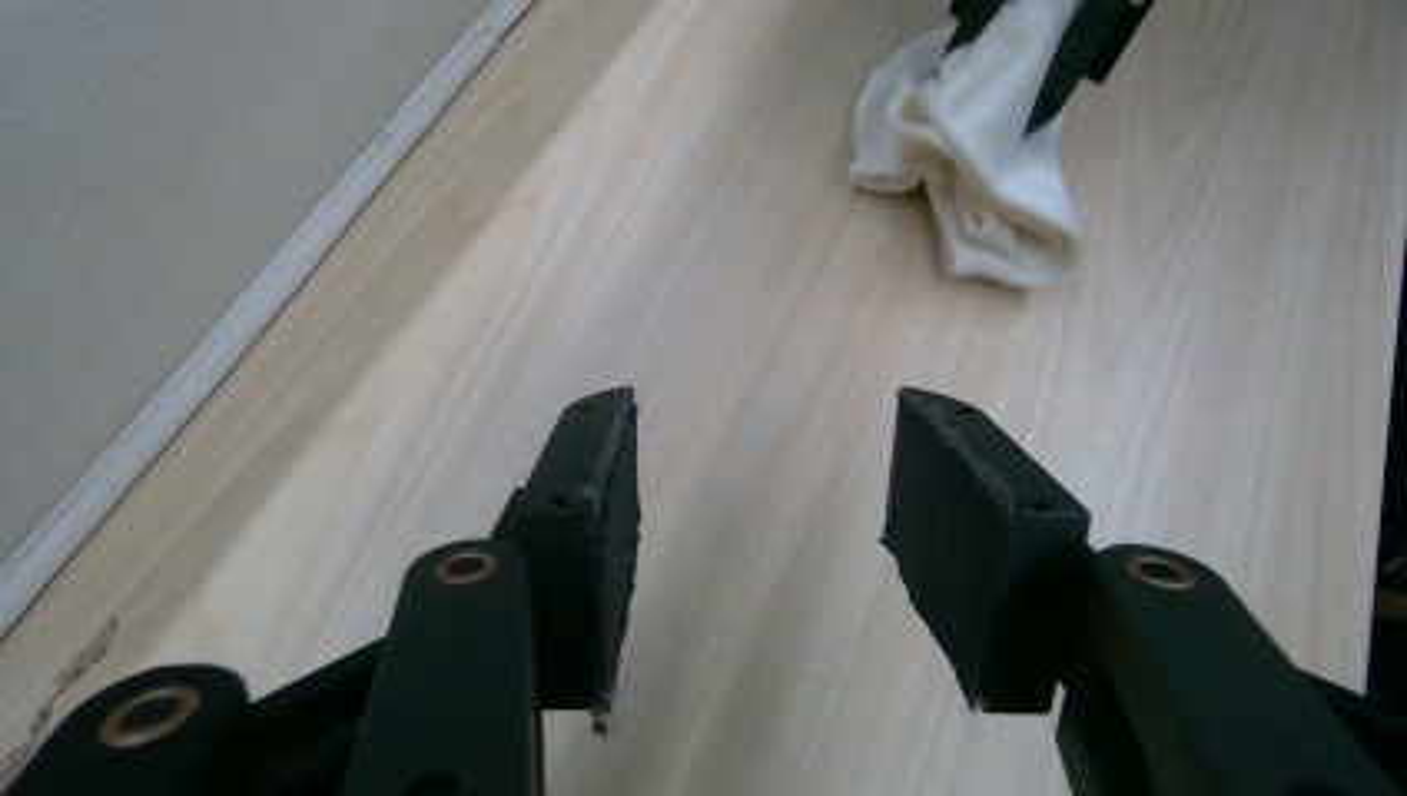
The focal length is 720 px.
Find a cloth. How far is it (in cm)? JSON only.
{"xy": [944, 107], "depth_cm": 17.4}
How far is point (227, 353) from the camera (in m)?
0.190
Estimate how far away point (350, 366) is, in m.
0.193
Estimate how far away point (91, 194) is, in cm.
14.6
